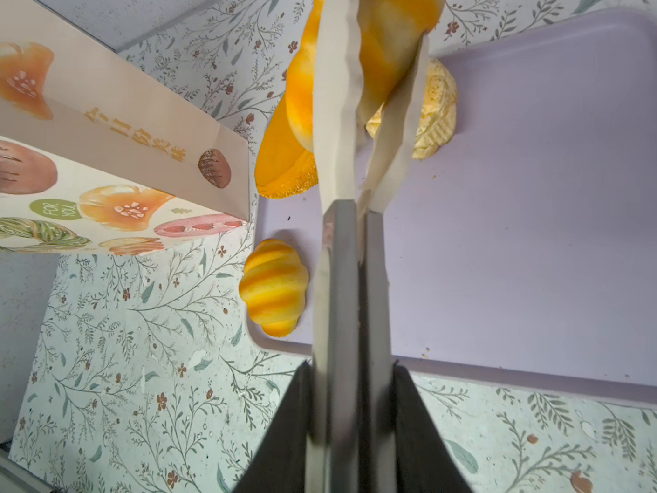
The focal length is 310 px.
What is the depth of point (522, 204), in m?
0.254
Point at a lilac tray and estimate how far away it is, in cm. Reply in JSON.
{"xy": [557, 266], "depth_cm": 23.5}
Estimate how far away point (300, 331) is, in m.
0.316
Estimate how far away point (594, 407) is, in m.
0.210
